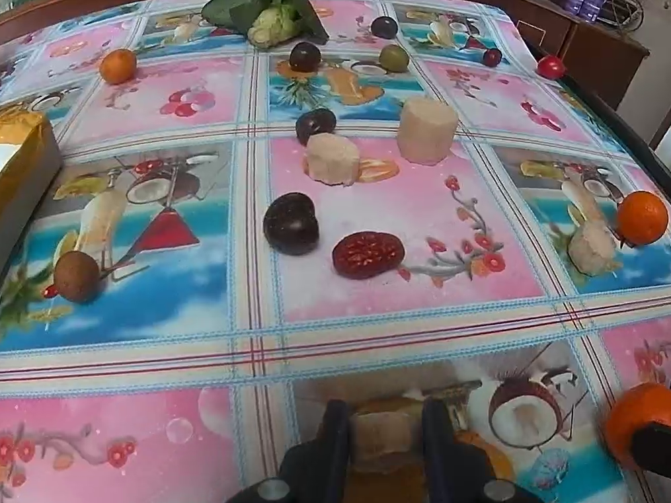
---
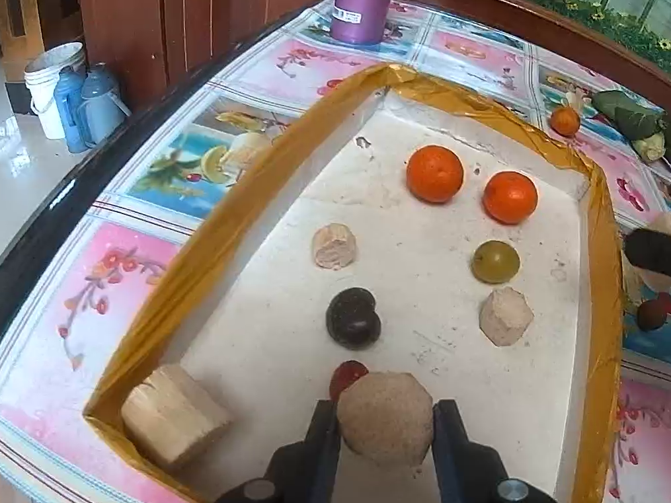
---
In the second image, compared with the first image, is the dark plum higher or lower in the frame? lower
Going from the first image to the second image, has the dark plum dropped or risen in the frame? dropped
